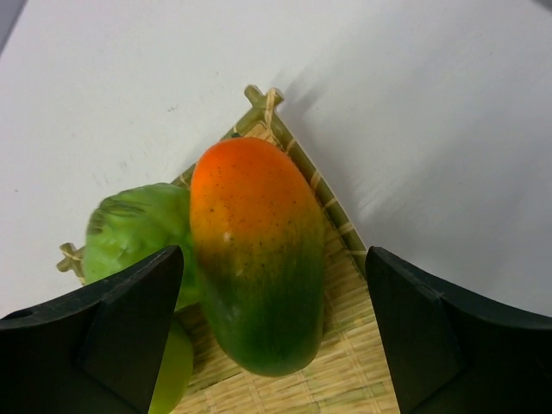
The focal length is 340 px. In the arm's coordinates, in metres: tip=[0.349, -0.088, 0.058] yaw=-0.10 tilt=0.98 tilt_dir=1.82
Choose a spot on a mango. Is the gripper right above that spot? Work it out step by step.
Mango: pixel (259, 267)
Spot straight below the gripper: (273, 253)
Error right in the picture ≈ 0.000 m
Error up in the picture ≈ -0.005 m
Picture right, in the arm's axes = (cos(yaw), sin(yaw)) = (cos(-0.10), sin(-0.10)) = (0.995, -0.100)
Picture up, in the arm's axes = (-sin(yaw), cos(yaw)) = (0.100, 0.995)
Move = error right × picture right + error up × picture up = 0.000 × (0.995, -0.100) + (-0.005) × (0.100, 0.995) = (-0.001, -0.005) m
New position = tip + move = (0.349, -0.088) + (-0.001, -0.005) = (0.348, -0.093) m
Length of the move = √((-0.001)² + (-0.005)²) = 0.005 m
Lined up (within 0.02 m)? 0.005 < 0.02, so yes
